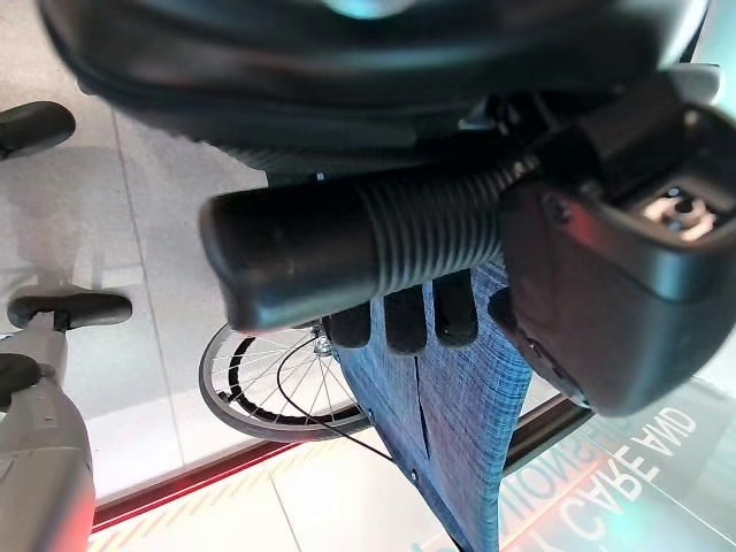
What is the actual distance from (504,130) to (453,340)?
0.209 ft

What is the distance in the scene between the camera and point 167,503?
945 mm

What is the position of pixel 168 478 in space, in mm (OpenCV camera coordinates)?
(-611, 535, 970)

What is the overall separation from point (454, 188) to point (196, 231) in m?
0.825

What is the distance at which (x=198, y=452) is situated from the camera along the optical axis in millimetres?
993

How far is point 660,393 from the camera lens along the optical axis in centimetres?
6.0

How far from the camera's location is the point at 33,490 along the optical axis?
268 millimetres

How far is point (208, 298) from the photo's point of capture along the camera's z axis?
83.6 centimetres

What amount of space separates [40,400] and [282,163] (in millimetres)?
490

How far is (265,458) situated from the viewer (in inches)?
42.74

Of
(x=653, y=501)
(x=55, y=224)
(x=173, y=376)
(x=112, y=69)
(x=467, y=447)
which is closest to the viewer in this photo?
(x=112, y=69)

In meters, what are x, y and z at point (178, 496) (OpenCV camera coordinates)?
(-0.575, 0.577, 0.958)

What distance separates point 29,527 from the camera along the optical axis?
240 mm

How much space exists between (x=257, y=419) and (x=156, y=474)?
2.030 ft

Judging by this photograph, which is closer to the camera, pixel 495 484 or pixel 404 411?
pixel 495 484

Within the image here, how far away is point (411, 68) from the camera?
0.163 ft

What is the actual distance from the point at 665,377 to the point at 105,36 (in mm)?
97

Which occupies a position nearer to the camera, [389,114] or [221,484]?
[389,114]

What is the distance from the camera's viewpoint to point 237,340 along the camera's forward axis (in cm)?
76.1

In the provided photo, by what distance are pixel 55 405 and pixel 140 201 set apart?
441 mm

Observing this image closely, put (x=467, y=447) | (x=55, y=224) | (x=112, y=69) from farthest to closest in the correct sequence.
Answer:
1. (x=55, y=224)
2. (x=467, y=447)
3. (x=112, y=69)

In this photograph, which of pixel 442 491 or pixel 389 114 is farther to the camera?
pixel 442 491

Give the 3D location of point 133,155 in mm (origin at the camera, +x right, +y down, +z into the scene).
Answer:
(-466, -245, 640)
